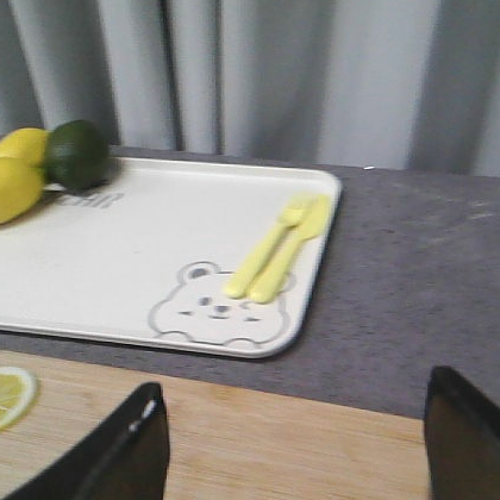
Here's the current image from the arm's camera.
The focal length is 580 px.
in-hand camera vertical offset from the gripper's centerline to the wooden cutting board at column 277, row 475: down by 18 centimeters
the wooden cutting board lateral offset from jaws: left by 1 centimeter
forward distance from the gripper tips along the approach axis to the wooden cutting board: 19 centimeters
